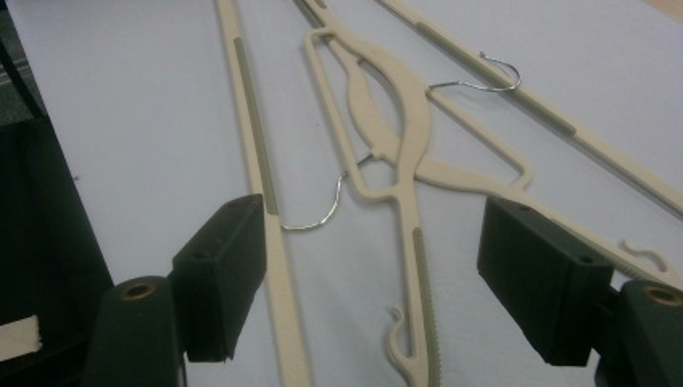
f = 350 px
Give me the range from the camera to the spot at (290, 231). Roughly is fine.
0.20 metres

How distant is the spot at (285, 345) from the spot at (358, 212)? Roughly is fine.
0.08 metres

Estimate how far from the lens the spot at (430, 337) is. Roughly is fine.
0.17 metres

For this image, determine the depth of the spot at (643, 163). Roughly is fine.
0.24 metres

Could you tell me how far apart the spot at (430, 337) and the spot at (290, 231) really are? Roughly is fine.
0.09 metres

